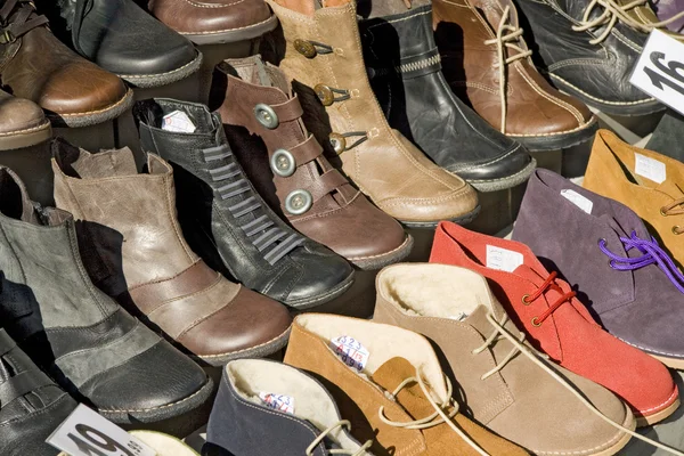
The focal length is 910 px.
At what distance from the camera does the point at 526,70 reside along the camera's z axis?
9.50ft

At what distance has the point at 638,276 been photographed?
7.22ft

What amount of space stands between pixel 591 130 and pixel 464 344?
1258 millimetres

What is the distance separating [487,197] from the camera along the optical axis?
2.67 meters

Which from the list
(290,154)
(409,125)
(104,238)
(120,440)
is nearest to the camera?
(120,440)

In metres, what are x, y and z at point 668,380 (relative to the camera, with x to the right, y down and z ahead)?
(0.72, 0.34, 2.03)

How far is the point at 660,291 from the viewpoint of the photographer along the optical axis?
2205 millimetres

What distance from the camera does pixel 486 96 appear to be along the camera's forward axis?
9.42 feet

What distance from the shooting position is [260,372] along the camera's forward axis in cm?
164

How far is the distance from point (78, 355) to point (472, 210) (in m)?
1.14

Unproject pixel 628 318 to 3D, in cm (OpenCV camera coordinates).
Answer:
(69, 22, 220)

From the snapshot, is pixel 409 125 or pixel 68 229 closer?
pixel 68 229

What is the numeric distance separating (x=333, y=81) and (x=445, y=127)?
15.7 inches

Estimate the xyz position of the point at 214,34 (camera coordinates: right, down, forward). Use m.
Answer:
(-0.34, -0.52, 2.44)

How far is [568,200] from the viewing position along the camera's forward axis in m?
2.23

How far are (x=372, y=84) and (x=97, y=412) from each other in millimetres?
1286

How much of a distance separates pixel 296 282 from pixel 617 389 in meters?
0.74

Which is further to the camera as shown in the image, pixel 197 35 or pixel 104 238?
pixel 197 35

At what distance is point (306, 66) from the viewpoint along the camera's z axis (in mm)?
2422

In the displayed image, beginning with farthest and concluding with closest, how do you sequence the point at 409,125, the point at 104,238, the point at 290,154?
the point at 409,125 → the point at 290,154 → the point at 104,238

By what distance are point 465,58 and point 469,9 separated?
15 cm

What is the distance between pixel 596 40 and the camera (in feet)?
10.4

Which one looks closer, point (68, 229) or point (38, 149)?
point (68, 229)
